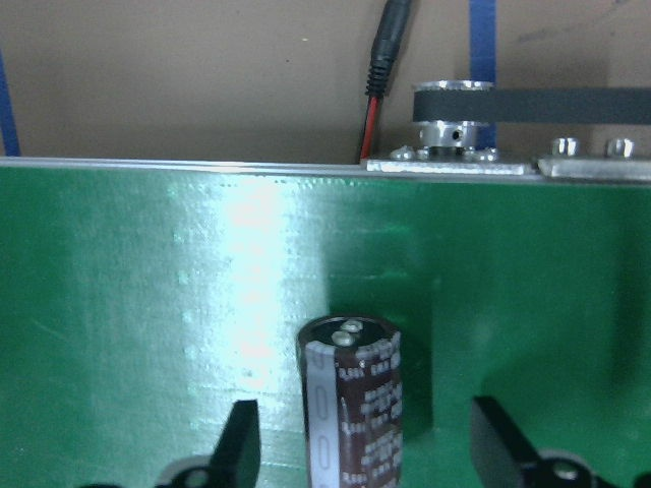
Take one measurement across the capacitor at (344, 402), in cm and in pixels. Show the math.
Actual span: about 3.0 cm
Edge pixels: (303, 402), (402, 402)
Span in the image = 402 - 303 = 99 px
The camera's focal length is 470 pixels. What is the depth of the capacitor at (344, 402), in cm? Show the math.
Depth = focal length * actual span / span in the image = 470 * 3.0 / 99 = 14.2 cm
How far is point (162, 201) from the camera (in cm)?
16.2
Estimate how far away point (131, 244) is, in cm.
16.9
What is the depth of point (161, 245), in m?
0.166
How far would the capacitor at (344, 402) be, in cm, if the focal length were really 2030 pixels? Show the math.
Depth = focal length * actual span / span in the image = 2030 * 3.0 / 99 = 61.5 cm
